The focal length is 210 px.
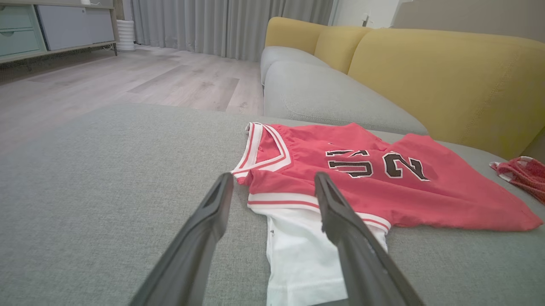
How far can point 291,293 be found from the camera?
16.6 centimetres

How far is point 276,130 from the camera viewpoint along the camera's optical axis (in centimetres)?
35.0

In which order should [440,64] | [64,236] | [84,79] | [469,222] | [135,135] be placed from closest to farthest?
[64,236] < [469,222] < [135,135] < [440,64] < [84,79]

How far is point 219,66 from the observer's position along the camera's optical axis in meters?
2.671

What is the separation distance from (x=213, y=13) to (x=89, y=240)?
3851mm

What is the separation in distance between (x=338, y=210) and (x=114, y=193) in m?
0.241

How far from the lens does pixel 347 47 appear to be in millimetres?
1612

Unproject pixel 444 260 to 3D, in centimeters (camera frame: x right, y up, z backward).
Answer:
(18.3, -10.5, -21.2)

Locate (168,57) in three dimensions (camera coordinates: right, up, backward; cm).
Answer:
(-137.7, 139.4, -271.2)

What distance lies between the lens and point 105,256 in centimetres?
16.8

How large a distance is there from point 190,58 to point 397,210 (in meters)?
3.276

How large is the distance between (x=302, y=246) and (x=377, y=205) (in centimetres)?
11.5

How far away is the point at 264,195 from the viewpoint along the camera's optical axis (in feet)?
0.749

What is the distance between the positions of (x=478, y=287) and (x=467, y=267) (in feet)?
0.067

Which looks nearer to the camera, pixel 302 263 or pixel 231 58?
pixel 302 263

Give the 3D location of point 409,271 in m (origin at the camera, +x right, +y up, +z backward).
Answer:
(0.134, -0.108, -0.199)

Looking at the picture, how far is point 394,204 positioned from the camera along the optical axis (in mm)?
260

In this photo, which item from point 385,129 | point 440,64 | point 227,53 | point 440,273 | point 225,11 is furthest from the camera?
point 227,53

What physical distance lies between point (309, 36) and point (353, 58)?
50.42 inches

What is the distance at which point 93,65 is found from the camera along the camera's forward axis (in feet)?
6.323

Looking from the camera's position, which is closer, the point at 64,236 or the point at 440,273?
the point at 64,236

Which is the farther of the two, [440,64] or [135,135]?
[440,64]

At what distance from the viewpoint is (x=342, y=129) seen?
37.9 cm
